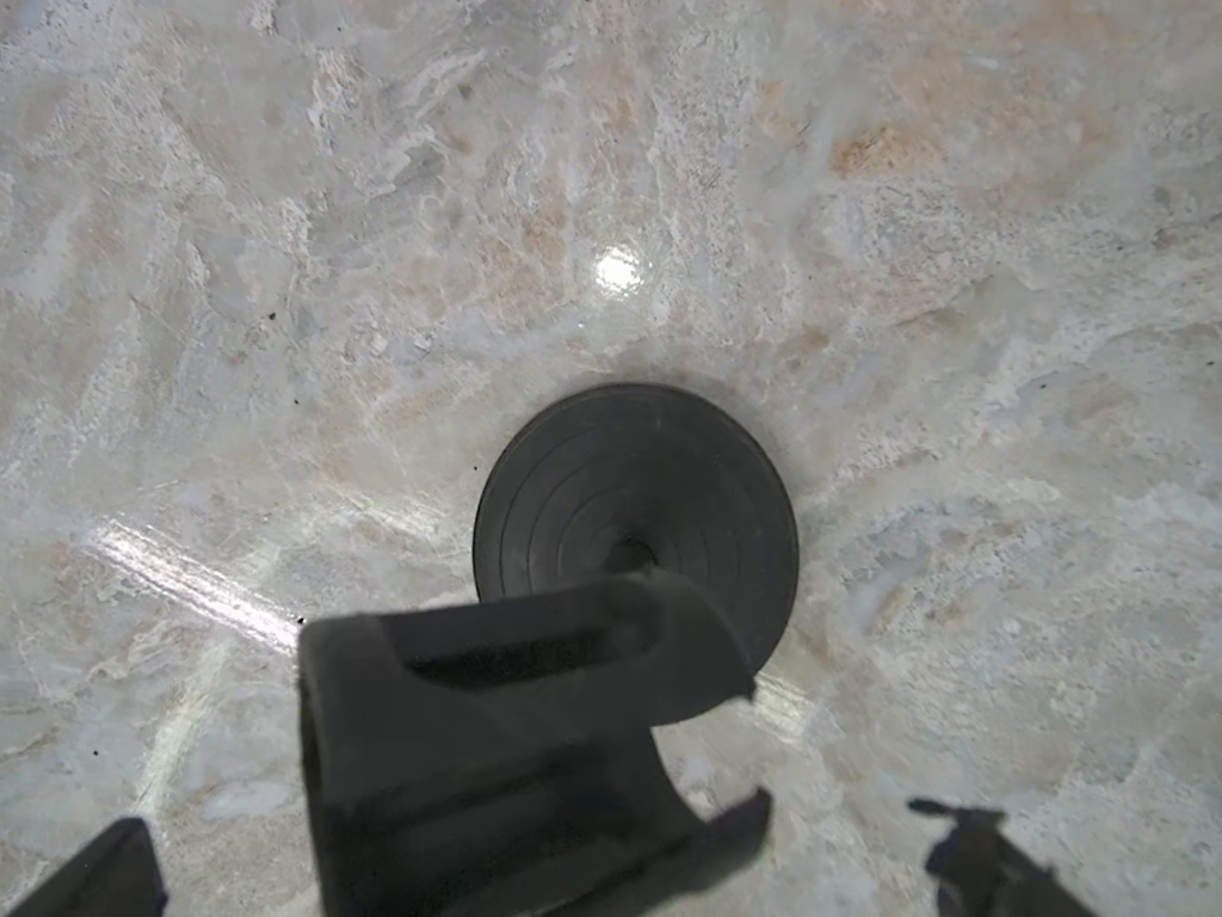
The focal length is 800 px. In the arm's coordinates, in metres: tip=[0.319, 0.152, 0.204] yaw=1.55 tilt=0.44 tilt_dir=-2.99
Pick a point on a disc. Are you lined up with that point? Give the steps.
Disc: at (630, 479)
Going straight down, the gripper lands at: (608, 540)
Offset right in the image ≈ 0.008 m
Offset up in the image ≈ 0.020 m
Image right, in the arm's axes = (cos(yaw), sin(yaw)) = (cos(1.55), sin(1.55)) = (0.021, 1.000)
Image up, in the arm's axes = (-sin(yaw), cos(yaw)) = (-1.000, 0.021)
Move = offset right * image right + offset up * image up = 0.008 * (0.021, 1.000) + 0.020 * (-1.000, 0.021) = (-0.020, 0.008) m
New position = tip + move = (0.319, 0.152) + (-0.020, 0.008) = (0.299, 0.160) m
Length of the move = sqrt((-0.020)^2 + 0.008^2) = 0.022 m
Lined up (within 0.02 m)? 0.022 >= 0.02, so no
